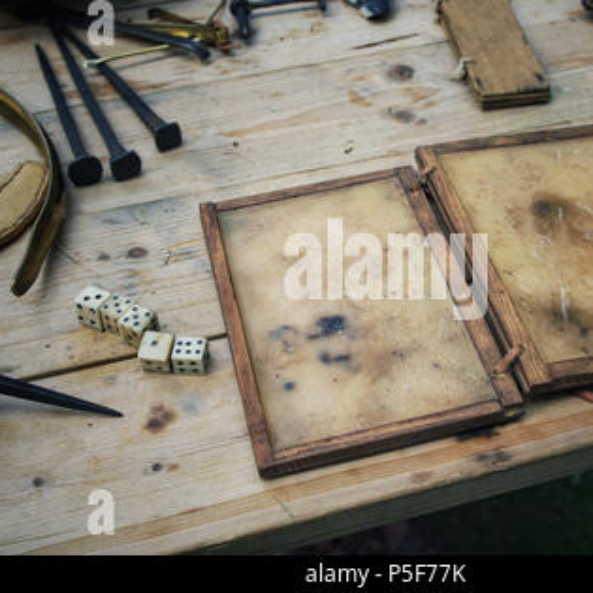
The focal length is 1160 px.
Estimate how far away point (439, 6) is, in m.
0.692
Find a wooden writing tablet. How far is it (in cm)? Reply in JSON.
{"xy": [586, 256], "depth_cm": 55.0}
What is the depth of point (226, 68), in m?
0.661
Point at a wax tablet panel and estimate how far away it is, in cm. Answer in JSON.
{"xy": [343, 334], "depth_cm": 51.8}
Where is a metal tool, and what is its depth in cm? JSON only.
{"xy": [121, 29], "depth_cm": 67.2}
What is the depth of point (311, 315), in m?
0.525
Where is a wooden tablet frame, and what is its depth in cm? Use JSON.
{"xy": [507, 309], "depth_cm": 52.3}
